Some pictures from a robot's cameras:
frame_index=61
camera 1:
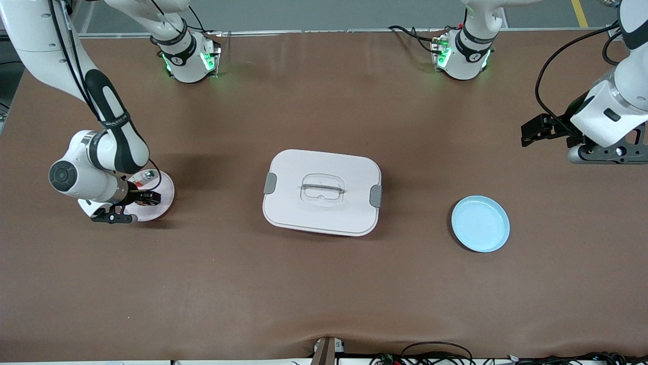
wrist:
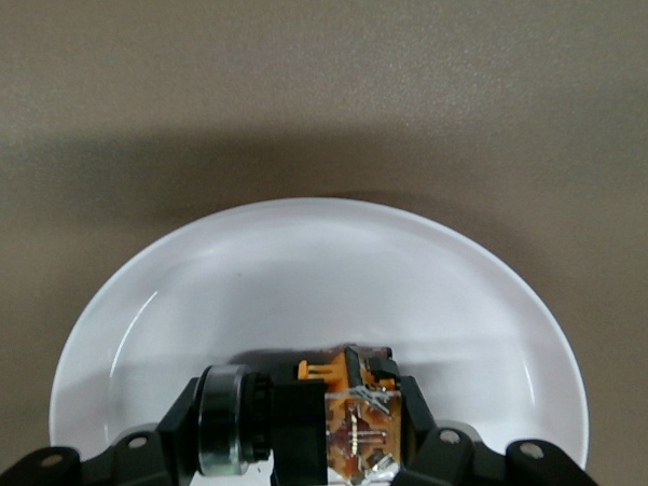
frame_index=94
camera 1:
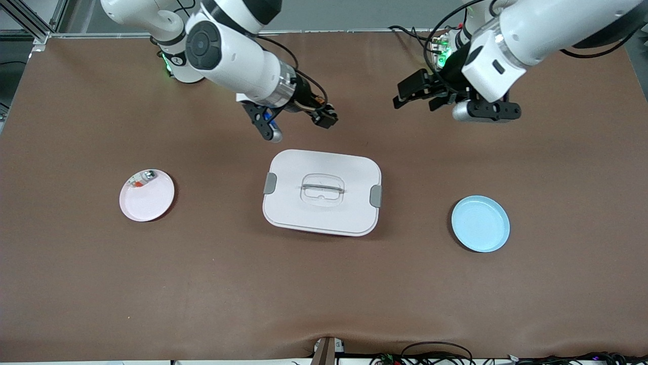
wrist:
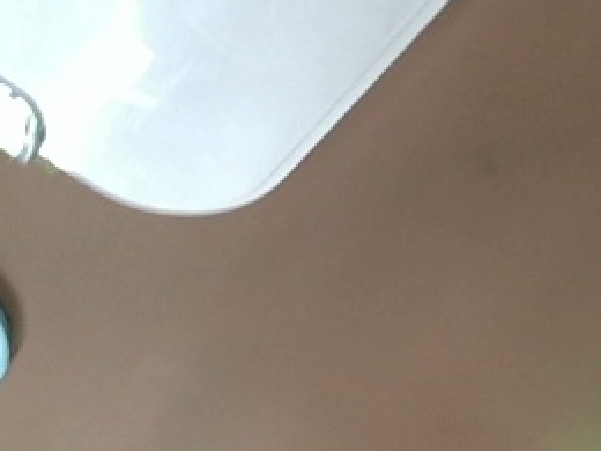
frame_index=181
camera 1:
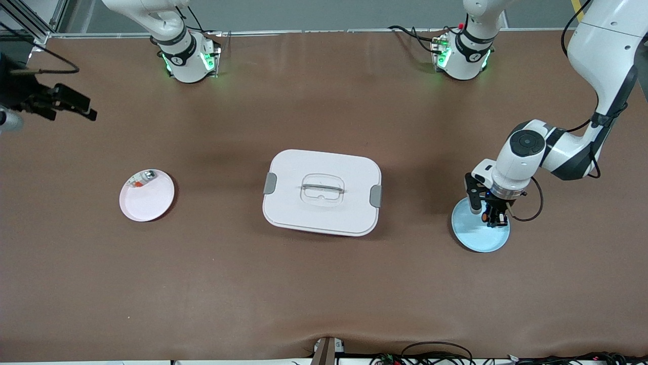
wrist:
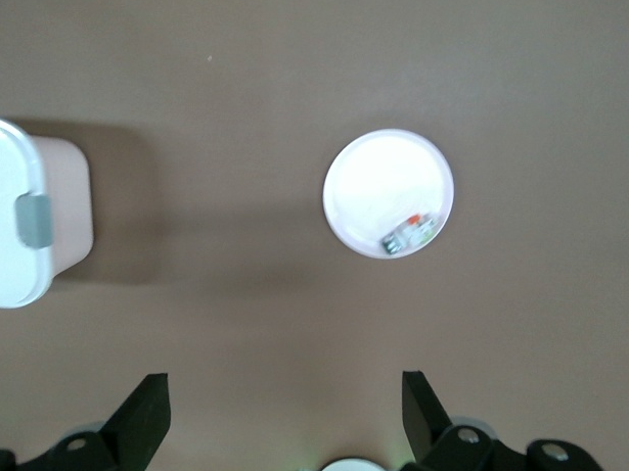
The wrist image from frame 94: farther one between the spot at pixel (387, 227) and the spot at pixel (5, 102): spot at pixel (387, 227)
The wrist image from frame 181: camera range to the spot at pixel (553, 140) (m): 0.553
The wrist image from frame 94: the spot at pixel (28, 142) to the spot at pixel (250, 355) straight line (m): 0.329
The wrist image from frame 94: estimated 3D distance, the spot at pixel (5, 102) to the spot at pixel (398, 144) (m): 0.239
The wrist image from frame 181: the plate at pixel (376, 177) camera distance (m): 0.577
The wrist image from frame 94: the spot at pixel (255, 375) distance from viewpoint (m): 0.686
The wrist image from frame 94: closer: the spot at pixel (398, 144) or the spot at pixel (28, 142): spot at pixel (28, 142)
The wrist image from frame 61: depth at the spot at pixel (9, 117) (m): 0.137
